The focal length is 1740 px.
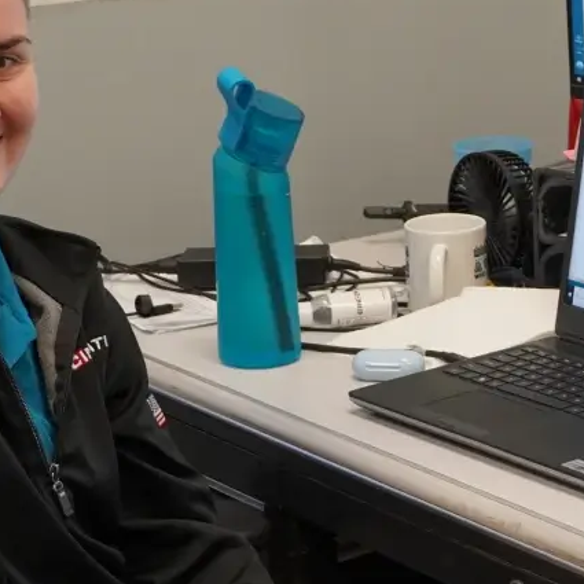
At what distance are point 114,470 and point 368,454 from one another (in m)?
0.23

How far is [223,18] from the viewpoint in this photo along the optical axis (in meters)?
2.26

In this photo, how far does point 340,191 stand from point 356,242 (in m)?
0.14

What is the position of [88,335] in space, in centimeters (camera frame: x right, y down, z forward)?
(-18, 4, 152)

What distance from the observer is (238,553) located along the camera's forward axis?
1.57m

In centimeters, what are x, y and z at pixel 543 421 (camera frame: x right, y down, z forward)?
(23, 12, 156)

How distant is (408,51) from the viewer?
2.44m

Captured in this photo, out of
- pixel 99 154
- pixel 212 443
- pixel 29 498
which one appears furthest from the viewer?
pixel 99 154

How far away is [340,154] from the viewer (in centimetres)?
241

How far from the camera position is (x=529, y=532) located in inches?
54.6

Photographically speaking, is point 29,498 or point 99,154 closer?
point 29,498

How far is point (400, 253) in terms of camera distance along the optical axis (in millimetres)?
2236

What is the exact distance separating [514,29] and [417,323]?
2.75 ft

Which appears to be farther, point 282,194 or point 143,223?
point 143,223

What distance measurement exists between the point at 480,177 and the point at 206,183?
0.39 meters

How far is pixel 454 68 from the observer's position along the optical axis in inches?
98.3

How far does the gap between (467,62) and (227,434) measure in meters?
0.97

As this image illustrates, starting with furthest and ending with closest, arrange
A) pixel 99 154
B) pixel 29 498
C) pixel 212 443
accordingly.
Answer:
pixel 99 154, pixel 212 443, pixel 29 498

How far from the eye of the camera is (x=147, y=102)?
2.22 metres

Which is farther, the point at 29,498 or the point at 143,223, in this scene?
the point at 143,223

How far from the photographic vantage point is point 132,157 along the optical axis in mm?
2223

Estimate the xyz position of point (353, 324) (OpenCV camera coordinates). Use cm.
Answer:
(7, 4, 192)

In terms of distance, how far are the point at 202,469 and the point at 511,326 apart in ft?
1.17
